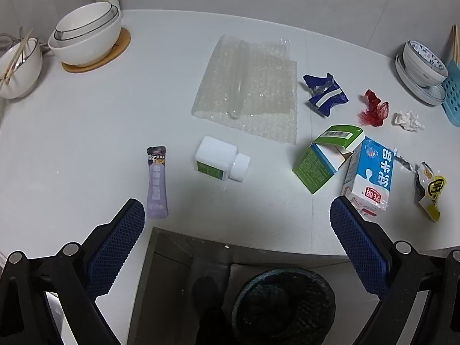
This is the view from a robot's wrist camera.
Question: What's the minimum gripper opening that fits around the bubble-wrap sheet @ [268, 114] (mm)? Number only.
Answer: 175

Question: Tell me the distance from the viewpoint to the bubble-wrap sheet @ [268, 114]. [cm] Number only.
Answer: 37.9

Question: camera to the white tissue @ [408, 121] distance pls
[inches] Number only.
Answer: 15.0

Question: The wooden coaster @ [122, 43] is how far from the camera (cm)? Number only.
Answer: 46.2

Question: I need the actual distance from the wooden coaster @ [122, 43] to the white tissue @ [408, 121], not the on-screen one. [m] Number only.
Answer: 0.654

